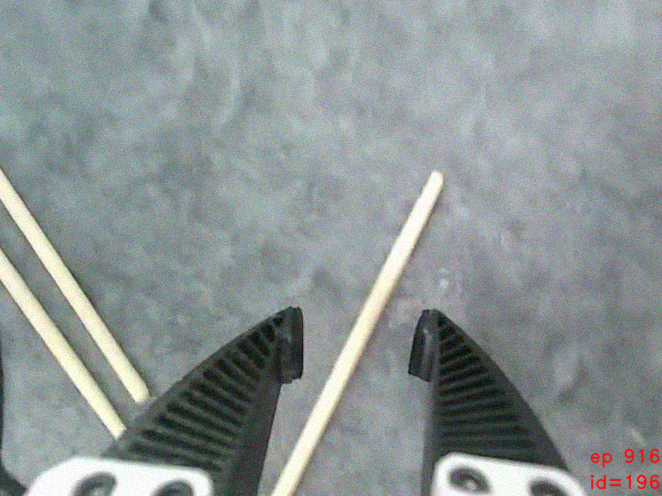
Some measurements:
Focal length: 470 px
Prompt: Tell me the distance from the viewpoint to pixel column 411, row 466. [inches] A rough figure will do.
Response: 7 inches

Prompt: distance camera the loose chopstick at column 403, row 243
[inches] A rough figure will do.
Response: 6 inches

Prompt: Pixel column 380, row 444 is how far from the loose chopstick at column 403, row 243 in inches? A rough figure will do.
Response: 3 inches

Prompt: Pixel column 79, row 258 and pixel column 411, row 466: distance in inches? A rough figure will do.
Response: 6 inches

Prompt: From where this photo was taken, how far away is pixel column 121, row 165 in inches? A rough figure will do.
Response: 7 inches

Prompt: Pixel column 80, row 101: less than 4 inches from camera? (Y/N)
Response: N

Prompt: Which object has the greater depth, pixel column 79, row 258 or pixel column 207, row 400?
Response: pixel column 79, row 258

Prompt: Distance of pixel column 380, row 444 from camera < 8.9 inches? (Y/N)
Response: Y

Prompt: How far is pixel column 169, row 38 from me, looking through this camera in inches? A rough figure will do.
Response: 6 inches

